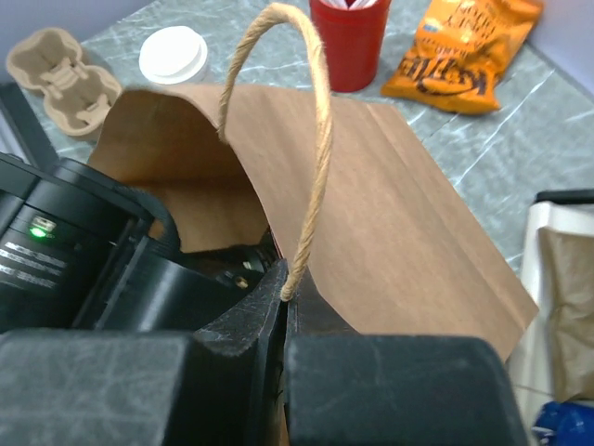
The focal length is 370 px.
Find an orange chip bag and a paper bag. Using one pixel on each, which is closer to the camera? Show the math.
Orange chip bag: at (467, 39), depth ≈ 55.2 cm
Paper bag: at (403, 260), depth ≈ 21.7 cm
Comparison: 21.7 < 55.2
Closer: paper bag
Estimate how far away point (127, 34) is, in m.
0.631
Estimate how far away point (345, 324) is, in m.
0.082
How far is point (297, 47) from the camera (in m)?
0.602
